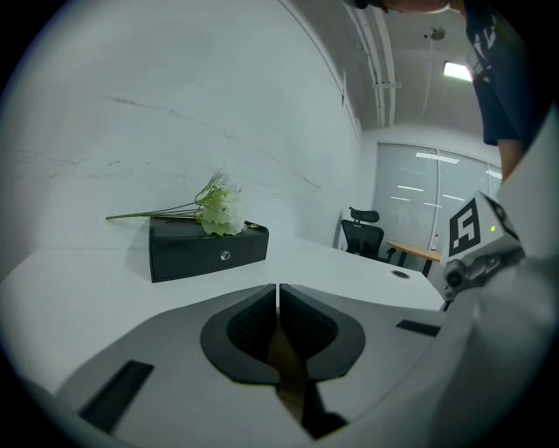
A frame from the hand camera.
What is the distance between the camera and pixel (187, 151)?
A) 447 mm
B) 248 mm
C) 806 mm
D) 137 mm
B) 248 mm
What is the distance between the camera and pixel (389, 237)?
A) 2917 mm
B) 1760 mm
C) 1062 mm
B) 1760 mm
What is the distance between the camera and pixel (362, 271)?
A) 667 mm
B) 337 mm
B) 337 mm
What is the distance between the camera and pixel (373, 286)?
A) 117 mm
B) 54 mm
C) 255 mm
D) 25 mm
C) 255 mm
